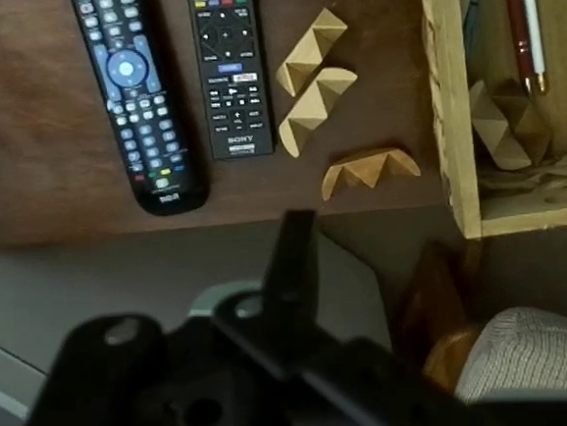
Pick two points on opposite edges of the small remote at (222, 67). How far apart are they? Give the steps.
True span ≈ 4.5 cm
Edges: (200, 71), (263, 62)
Span in pixels = √((263 − 200)² + (71 − 62)²) = 64 px
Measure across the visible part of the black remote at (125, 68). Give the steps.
True span ≈ 5.1 cm
Edges: (96, 78), (168, 55)
Span in pixels = √((168 − 96)² + (78 − 55)²) = 76 px
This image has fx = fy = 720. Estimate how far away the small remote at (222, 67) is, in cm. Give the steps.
Depth = focal length × true span / span in pixels = 720 × 4.5 / 64 = 50.6 cm
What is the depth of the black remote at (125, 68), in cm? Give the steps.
Depth = focal length × true span / span in pixels = 720 × 5.1 / 76 = 48.3 cm
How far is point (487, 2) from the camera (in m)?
0.517
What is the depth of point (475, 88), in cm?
51.1
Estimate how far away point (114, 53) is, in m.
0.497
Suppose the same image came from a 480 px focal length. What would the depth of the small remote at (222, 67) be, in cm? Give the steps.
Depth = focal length × true span / span in pixels = 480 × 4.5 / 64 = 33.8 cm
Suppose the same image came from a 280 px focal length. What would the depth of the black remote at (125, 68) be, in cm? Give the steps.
Depth = focal length × true span / span in pixels = 280 × 5.1 / 76 = 18.8 cm
